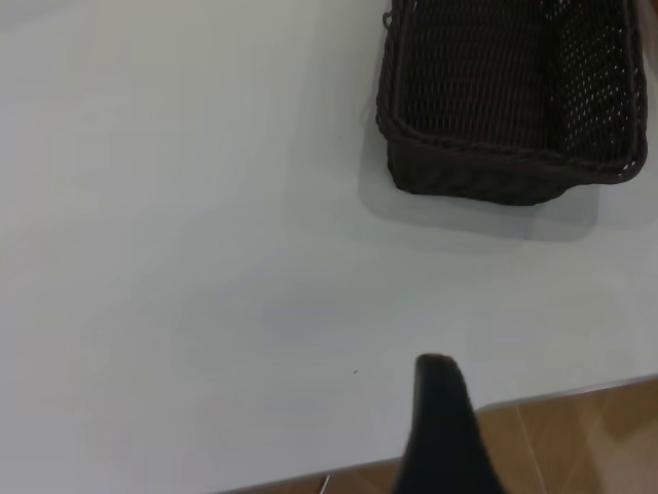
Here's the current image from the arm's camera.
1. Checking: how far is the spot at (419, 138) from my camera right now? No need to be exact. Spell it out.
forty-four centimetres
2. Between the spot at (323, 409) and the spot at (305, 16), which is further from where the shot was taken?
the spot at (305, 16)
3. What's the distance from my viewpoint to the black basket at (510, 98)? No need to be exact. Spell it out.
fifty-eight centimetres
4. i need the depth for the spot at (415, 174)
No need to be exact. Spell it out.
fifty-one centimetres
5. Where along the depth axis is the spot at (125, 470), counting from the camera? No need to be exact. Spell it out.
forty-six centimetres
